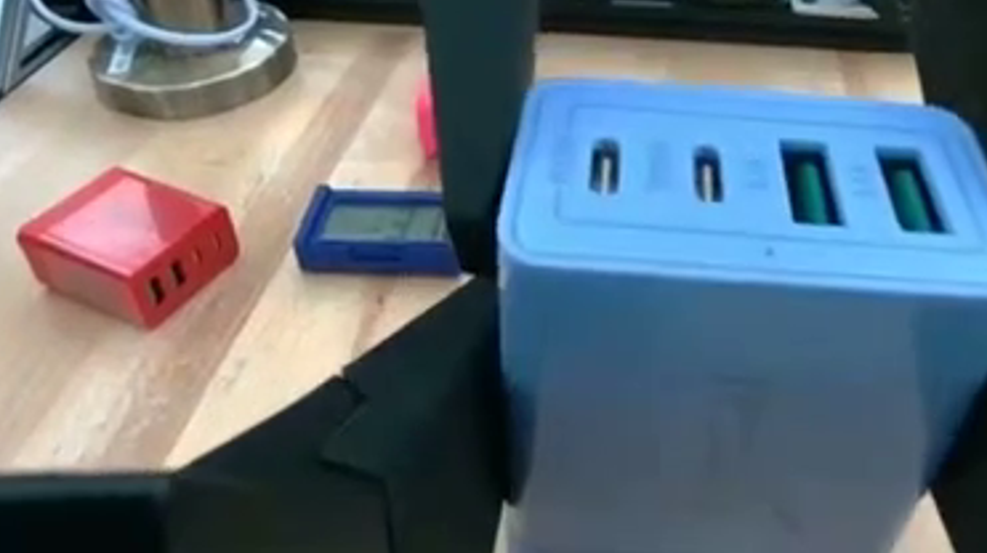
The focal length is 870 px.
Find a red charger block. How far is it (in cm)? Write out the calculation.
Pixel: (129, 243)
Edges: (43, 213), (214, 278)
Apparent size = sqrt((214 - 43)**2 + (278 - 213)**2) = 183 px
True size ~ 6.4 cm
Distance = focal length * true size / apparent size = 870 * 6.4 / 183 = 30.4 cm
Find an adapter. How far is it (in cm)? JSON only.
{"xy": [767, 267], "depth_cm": 6.8}
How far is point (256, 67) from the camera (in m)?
0.416
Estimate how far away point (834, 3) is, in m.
0.470
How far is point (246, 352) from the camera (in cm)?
29.3
